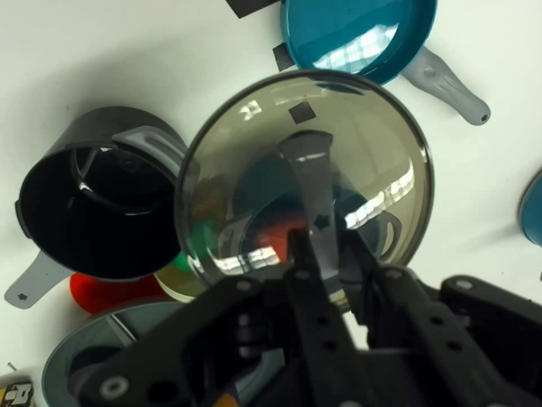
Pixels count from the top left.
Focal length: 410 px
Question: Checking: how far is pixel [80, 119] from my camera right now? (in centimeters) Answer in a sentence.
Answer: The depth of pixel [80, 119] is 29.9 cm.

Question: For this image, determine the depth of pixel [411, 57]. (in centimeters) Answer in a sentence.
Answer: The estimated depth of pixel [411, 57] from the camera is 32.7 cm.

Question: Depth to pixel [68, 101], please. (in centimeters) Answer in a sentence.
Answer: In camera coordinates, pixel [68, 101] has a depth of 31.1 cm.

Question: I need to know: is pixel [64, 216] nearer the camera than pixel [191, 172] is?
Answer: no

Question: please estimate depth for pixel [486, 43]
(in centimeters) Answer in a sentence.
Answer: Measured from the camera, pixel [486, 43] is 35.9 cm away.

